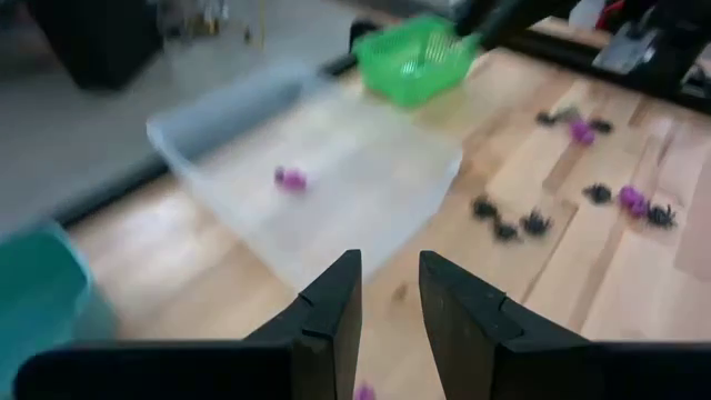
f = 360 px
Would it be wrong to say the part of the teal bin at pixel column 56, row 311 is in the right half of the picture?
yes

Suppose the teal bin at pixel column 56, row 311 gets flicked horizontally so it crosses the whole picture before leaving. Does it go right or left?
right

